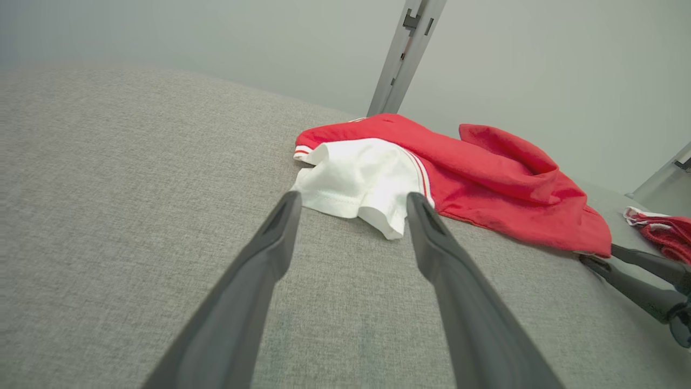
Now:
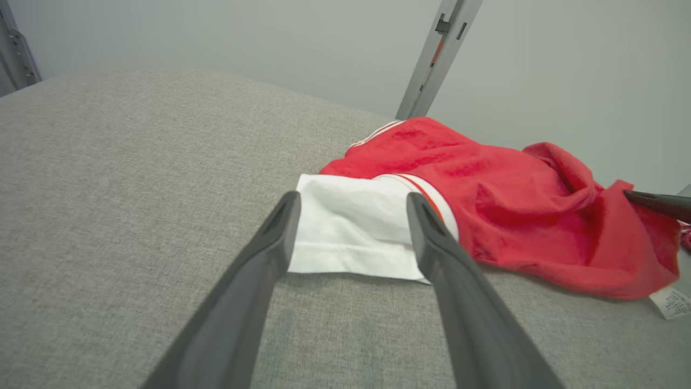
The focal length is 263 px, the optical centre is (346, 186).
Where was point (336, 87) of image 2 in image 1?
[305, 83]
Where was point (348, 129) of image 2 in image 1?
[305, 127]
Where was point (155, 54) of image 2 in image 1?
[111, 51]
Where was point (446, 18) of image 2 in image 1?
[413, 13]
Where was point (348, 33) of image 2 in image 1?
[314, 27]
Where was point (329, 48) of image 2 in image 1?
[296, 43]
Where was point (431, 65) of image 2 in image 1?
[400, 59]
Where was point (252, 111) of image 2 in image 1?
[200, 110]
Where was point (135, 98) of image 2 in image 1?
[68, 99]
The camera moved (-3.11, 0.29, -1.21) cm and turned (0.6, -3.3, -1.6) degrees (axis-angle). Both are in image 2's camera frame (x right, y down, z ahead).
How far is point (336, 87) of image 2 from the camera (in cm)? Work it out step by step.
Match in image 1: (305, 83)
Lens distortion: small
Without the rotation = (305, 83) rotated by (-0.6, 3.3, 1.6) degrees = (323, 86)
Shift in x = 323 - 336 = -13 px
Pixels from centre = 323 - 346 = -23 px
Depth = (focal length · move right - pixels from centre · move ahead) / shift = (263 · (-3.11) - (-23) · (-1.21)) / (-13) = (-817.93 - 27.83) / (-13) = -845.76 / (-13) = 65.1 cm
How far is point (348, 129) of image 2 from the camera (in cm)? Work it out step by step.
Match in image 1: (305, 127)
Lens distortion: small
Without the rotation = (305, 127) rotated by (-0.6, 3.3, 1.6) degrees = (322, 129)
Shift in x = 322 - 348 = -26 px
Pixels from centre = 322 - 346 = -24 px
Depth = (focal length · move right - pixels from centre · move ahead) / shift = (263 · (-3.11) - (-24) · (-1.21)) / (-26) = (-817.93 - 29.04) / (-26) = -846.97 / (-26) = 32.6 cm
